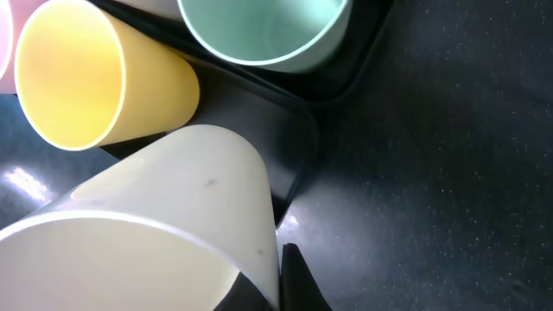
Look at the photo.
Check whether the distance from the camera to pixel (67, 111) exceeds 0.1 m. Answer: Yes.
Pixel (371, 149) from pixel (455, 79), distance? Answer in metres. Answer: Roughly 0.063 m.
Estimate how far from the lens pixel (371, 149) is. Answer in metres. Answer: Roughly 0.184 m.
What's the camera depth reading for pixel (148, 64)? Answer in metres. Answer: Roughly 0.142 m.
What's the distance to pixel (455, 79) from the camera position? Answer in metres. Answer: Roughly 0.166 m.
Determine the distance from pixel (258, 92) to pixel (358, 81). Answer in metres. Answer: Roughly 0.067 m.
